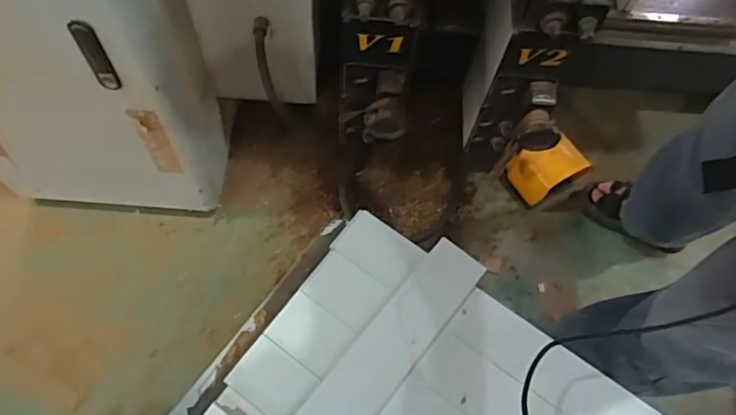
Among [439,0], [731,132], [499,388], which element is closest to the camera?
[499,388]

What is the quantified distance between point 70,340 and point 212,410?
697 mm

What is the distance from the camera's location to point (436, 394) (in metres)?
0.72

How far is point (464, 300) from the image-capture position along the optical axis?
2.531 ft

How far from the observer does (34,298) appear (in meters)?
1.20

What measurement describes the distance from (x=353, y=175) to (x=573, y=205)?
0.52 m

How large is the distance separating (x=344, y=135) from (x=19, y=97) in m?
0.62

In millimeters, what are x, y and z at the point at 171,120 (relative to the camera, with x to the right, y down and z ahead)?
(-329, -144, 913)

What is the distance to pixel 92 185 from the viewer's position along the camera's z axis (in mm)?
1079

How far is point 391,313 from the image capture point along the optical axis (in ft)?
2.49

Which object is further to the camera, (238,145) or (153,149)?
(238,145)

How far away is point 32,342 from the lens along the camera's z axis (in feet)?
3.71

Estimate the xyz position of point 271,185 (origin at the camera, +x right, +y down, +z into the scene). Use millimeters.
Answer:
(-226, -51, 1282)

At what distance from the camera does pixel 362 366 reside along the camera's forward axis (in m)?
0.73

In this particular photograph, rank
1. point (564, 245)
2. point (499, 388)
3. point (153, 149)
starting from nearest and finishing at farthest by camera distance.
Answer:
point (499, 388) < point (153, 149) < point (564, 245)

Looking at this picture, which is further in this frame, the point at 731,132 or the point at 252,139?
the point at 252,139

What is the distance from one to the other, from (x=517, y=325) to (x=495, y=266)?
0.46 m

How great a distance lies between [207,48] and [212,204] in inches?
12.72

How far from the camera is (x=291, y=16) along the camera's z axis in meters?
1.04

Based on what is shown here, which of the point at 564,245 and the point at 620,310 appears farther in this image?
the point at 564,245

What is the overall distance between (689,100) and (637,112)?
12.0 centimetres

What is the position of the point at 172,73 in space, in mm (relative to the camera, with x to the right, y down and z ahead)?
(-307, -209, 860)

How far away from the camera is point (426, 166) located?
1.30 meters
